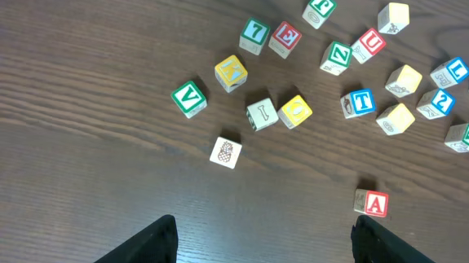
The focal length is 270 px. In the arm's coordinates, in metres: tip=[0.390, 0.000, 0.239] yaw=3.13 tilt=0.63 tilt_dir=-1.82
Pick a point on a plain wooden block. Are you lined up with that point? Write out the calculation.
Plain wooden block: pixel (394, 15)
Where the gripper would land if lowered vertically: (229, 192)
Gap right in the picture ≈ 0.221 m
Gap up in the picture ≈ 0.246 m
Picture right, in the arm's axes = (cos(yaw), sin(yaw)) = (cos(3.13), sin(3.13)) = (-1.000, 0.012)
Picture up, in the arm's axes = (-sin(yaw), cos(yaw)) = (-0.012, -1.000)
Move = gap right × picture right + gap up × picture up = 0.221 × (-1.000, 0.012) + 0.246 × (-0.012, -1.000) = (-0.224, -0.243) m
Target = tip + move = (0.390, 0.000) + (-0.224, -0.243) = (0.166, -0.243) m
Length of the move = √((-0.224)² + (-0.243)²) = 0.330 m
Lined up (within 0.02 m)? 0.330 ≥ 0.02, so no
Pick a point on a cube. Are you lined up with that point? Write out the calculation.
Cube: pixel (188, 96)
Where the gripper would land if lowered vertically: (229, 192)
Gap right in the picture ≈ -0.052 m
Gap up in the picture ≈ 0.112 m
Picture right, in the arm's axes = (cos(yaw), sin(yaw)) = (cos(3.13), sin(3.13)) = (-1.000, 0.012)
Picture up, in the arm's axes = (-sin(yaw), cos(yaw)) = (-0.012, -1.000)
Move = gap right × picture right + gap up × picture up = -0.052 × (-1.000, 0.012) + 0.112 × (-0.012, -1.000) = (0.051, -0.113) m
Target = tip + move = (0.390, 0.000) + (0.051, -0.113) = (0.441, -0.113) m
Length of the move = √(0.051² + (-0.113)²) = 0.124 m
Lined up (within 0.02 m)? 0.124 ≥ 0.02, so no
